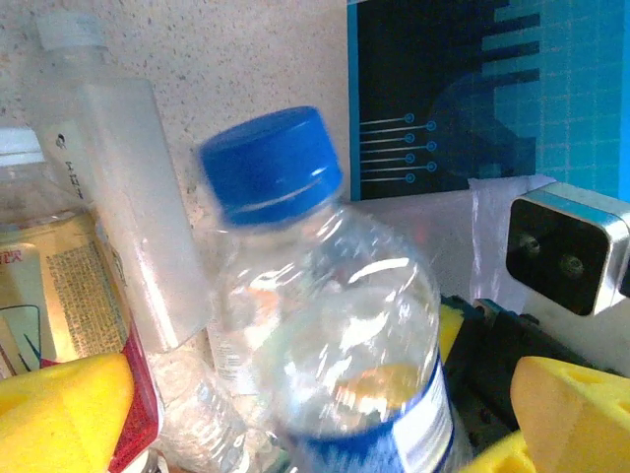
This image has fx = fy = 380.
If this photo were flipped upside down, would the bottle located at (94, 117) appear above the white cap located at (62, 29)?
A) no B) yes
B) yes
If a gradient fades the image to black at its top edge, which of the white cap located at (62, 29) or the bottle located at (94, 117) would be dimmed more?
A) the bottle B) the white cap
B) the white cap
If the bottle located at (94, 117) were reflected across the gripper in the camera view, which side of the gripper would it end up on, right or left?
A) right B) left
A) right
